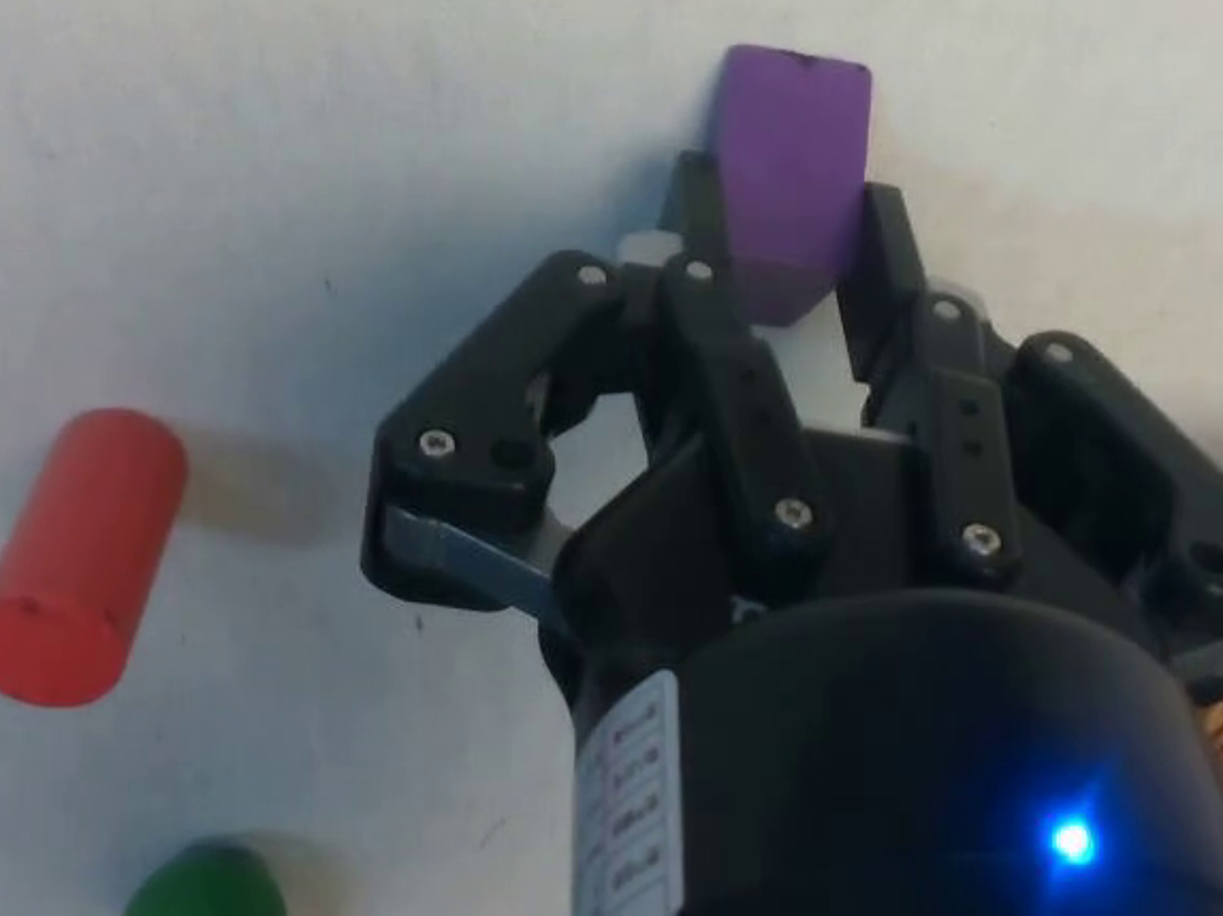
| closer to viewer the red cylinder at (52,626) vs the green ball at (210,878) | the red cylinder |
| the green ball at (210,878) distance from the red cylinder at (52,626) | 0.14 m |
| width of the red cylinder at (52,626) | 0.03 m |
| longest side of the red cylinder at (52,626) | 0.06 m |
